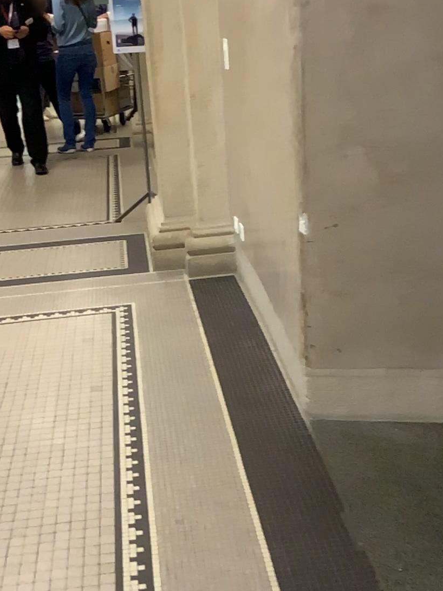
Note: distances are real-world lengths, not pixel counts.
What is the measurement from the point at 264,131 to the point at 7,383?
1.45 meters

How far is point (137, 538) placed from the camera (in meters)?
2.48

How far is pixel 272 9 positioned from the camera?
2.85 metres

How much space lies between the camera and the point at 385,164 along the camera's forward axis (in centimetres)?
274

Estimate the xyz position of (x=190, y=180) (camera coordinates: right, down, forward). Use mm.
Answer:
(-167, -628, 4703)

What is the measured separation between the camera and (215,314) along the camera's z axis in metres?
4.11

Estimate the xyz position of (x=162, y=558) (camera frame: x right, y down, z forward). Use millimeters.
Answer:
(-163, 725, 2390)

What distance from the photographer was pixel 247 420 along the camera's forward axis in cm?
309

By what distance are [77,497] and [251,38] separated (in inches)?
76.7

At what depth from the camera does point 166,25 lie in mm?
4572

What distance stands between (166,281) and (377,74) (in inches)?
87.2

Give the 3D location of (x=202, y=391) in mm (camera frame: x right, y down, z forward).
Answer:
(-71, 370, 3335)

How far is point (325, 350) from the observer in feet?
9.87

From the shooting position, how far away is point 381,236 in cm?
283

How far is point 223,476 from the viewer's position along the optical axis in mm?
2772

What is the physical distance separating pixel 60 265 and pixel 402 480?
2.83m
